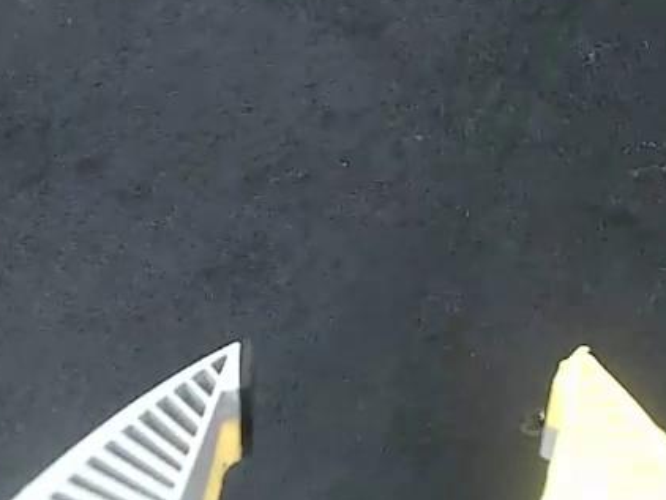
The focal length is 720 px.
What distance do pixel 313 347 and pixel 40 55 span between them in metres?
0.14

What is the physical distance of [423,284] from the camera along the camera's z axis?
0.24 m

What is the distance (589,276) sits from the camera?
0.823ft

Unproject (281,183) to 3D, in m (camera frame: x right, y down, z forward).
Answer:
(-0.017, -0.023, 0.244)

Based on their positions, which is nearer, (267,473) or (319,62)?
(267,473)

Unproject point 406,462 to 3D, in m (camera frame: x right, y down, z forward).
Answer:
(0.023, 0.068, 0.232)

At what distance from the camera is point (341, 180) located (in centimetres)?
24.6

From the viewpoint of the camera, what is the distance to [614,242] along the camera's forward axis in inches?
10.01

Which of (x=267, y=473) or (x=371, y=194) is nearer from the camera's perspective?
(x=267, y=473)

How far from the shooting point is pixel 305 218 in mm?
242

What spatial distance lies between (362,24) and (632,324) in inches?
5.48

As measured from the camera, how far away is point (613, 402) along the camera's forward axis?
112mm

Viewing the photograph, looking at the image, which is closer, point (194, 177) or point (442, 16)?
point (194, 177)

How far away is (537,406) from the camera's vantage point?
0.24 m

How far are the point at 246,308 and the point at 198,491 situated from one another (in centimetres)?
13.8

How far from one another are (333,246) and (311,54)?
0.07 m

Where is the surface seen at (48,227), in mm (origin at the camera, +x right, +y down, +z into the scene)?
(-94, -7, 232)

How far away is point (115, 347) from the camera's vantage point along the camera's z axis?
0.745 feet

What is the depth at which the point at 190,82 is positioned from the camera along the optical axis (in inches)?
9.71

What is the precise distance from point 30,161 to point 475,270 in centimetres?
15.4
